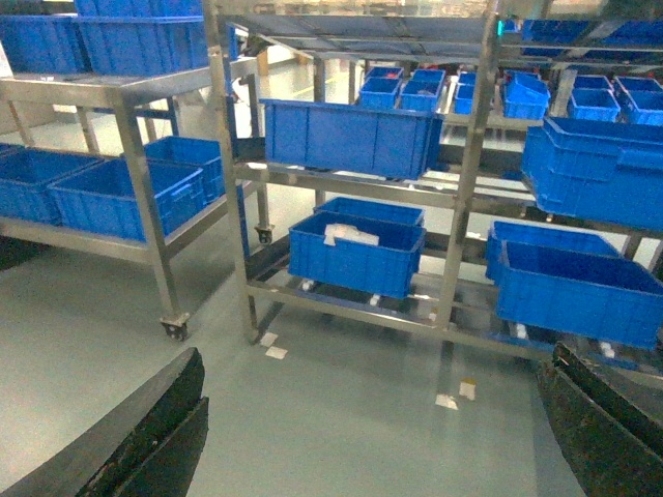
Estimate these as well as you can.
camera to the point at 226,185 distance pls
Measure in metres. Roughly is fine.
Around 1.2 meters
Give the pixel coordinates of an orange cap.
Not in this picture
